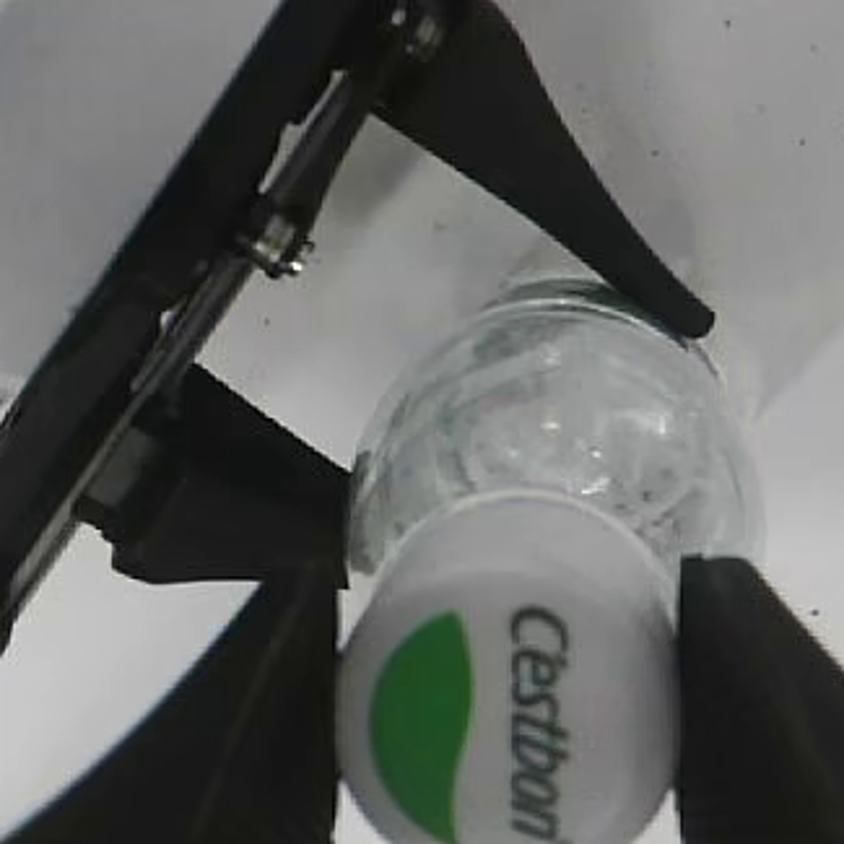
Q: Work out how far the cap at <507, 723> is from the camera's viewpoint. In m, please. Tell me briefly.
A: That's 0.11 m.
